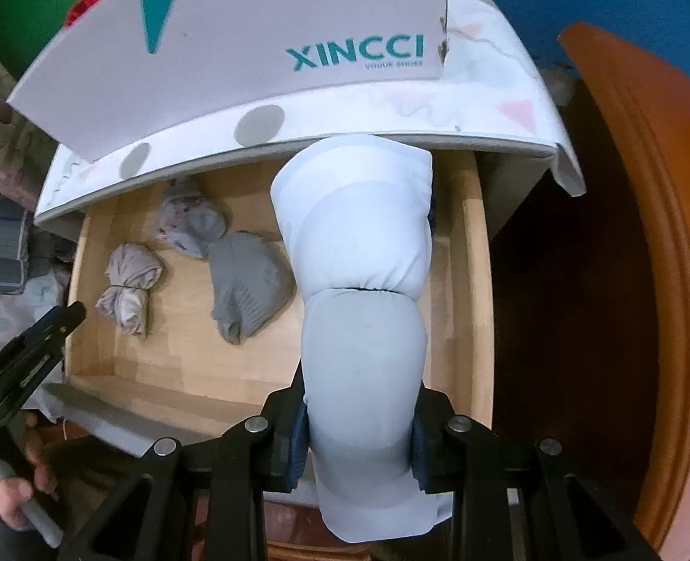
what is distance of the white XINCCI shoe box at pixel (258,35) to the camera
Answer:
About 11.3 cm
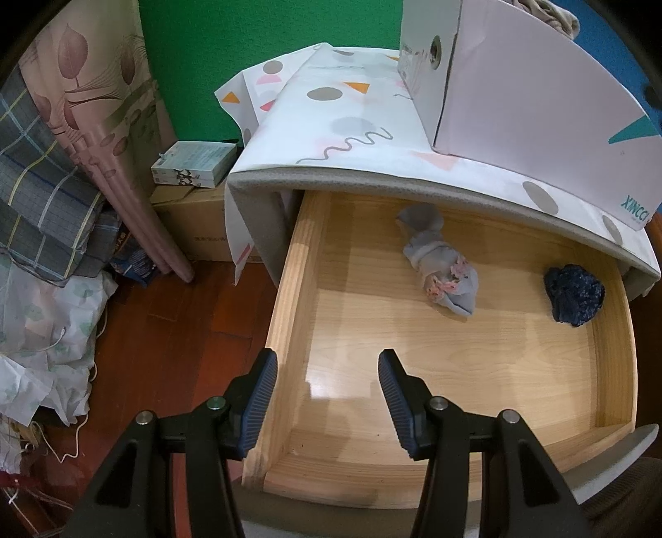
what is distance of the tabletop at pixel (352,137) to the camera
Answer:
About 14.1 cm
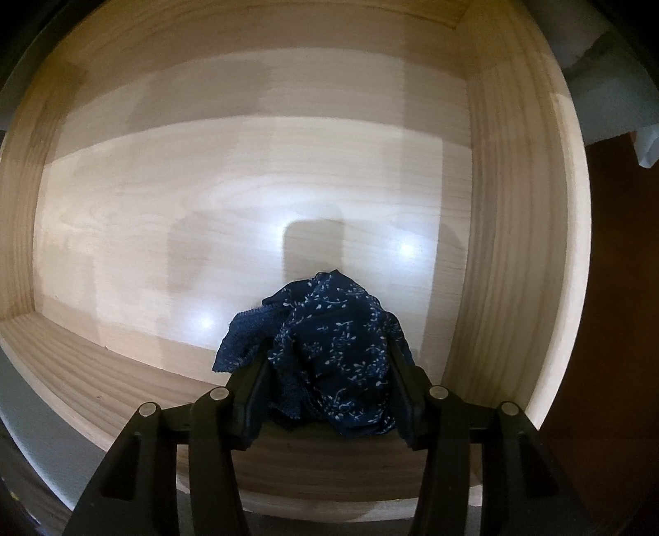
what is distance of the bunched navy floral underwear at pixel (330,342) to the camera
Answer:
About 8.8 cm
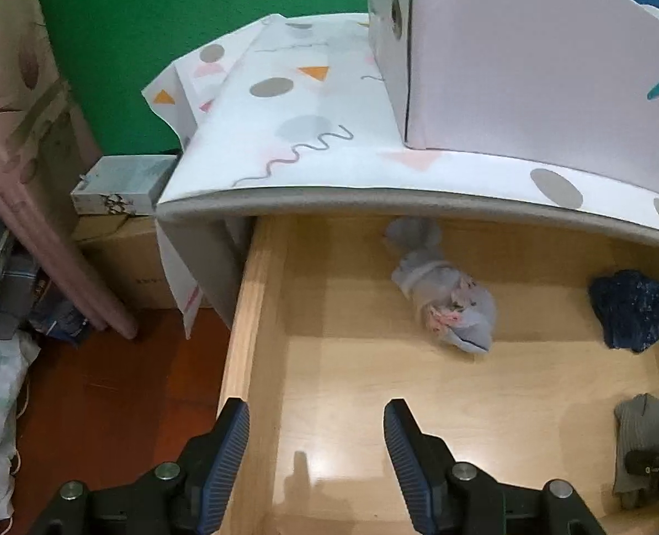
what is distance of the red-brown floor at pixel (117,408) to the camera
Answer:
About 52.1 cm
